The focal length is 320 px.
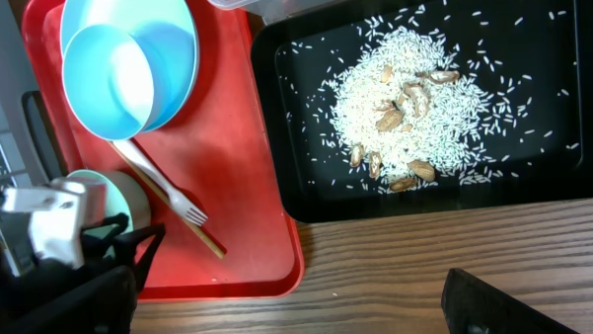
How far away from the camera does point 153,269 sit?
43.3 cm

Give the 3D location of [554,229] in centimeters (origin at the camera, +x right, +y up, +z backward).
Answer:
(23.1, -5.6, -29.0)

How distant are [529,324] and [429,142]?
25.3 cm

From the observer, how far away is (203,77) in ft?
1.144

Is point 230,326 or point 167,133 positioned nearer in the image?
point 167,133

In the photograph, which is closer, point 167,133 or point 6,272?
point 6,272

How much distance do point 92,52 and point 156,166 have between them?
14.4cm

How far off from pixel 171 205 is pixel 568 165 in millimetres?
407

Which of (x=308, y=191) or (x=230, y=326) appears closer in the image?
(x=308, y=191)

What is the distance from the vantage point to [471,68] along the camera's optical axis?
0.276 metres

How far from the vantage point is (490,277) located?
31.5 centimetres

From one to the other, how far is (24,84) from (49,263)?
27.9 centimetres

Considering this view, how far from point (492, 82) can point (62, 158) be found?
51.2 centimetres

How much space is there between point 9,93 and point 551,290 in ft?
2.086

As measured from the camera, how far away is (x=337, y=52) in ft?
0.999

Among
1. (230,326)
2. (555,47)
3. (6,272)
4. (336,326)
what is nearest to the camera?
(6,272)

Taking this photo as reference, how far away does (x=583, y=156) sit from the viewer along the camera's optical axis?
0.884 ft

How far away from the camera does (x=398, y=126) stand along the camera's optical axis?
0.301m

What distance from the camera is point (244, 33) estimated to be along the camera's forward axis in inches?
12.52

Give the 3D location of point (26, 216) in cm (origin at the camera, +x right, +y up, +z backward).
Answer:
(-32.8, -6.1, -37.7)

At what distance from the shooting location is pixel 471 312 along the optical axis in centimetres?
8.2

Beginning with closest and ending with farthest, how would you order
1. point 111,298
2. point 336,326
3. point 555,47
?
point 111,298 < point 555,47 < point 336,326

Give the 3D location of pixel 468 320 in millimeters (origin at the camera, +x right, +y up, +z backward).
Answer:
(44, -40, -84)
